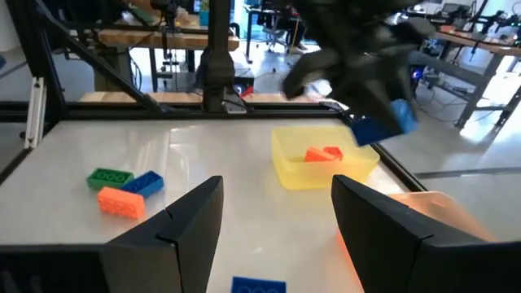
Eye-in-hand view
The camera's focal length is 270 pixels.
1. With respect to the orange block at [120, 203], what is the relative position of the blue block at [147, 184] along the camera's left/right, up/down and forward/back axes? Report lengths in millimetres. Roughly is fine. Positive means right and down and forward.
21, -20, 47
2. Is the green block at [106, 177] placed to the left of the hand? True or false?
True
